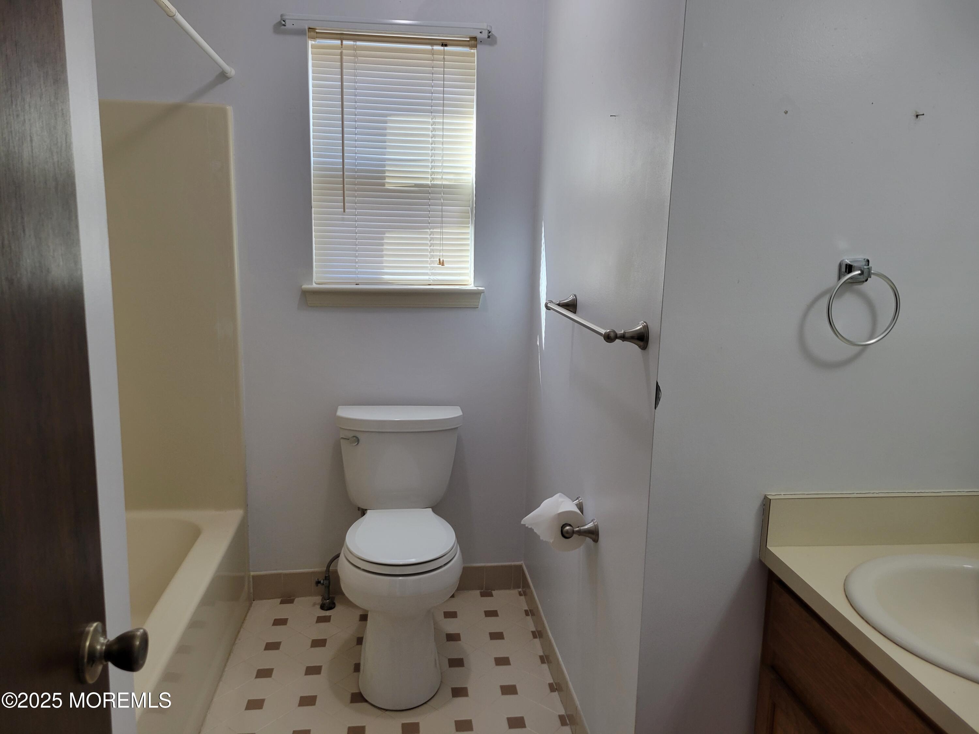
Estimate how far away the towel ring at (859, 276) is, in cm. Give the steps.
Endpoints: (863, 258), (863, 346)
True span ≈ 17.0 cm
Span in the image = 346 - 258 = 88 px
Focal length ≈ 740 px
Depth = focal length * true span / span in the image = 740 * 17.0 / 88 = 143.0 cm
